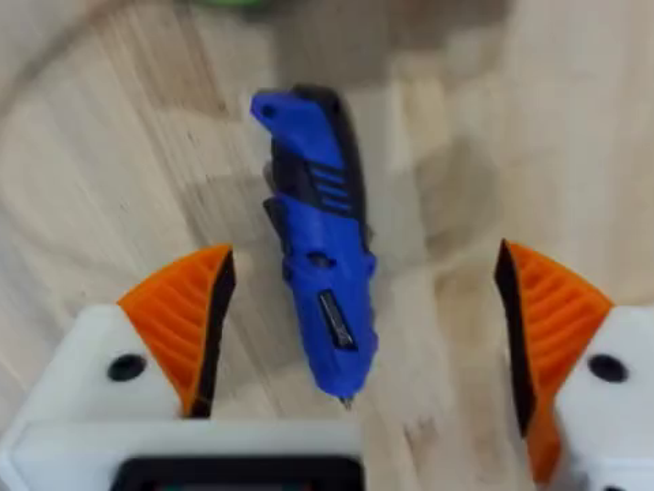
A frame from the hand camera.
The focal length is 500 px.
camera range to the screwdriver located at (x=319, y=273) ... 0.278 metres
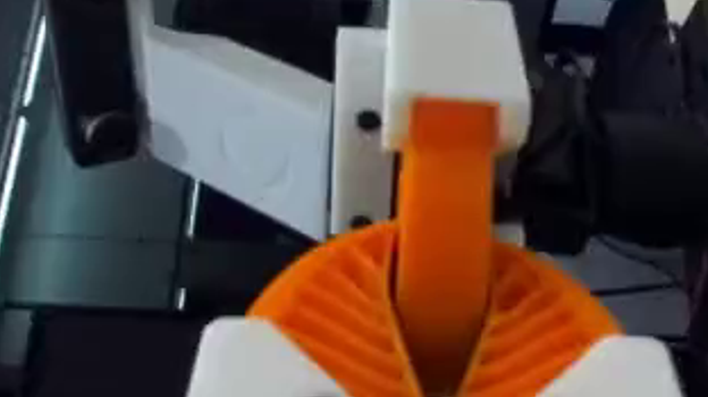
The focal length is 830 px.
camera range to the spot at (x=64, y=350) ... 1.822 metres
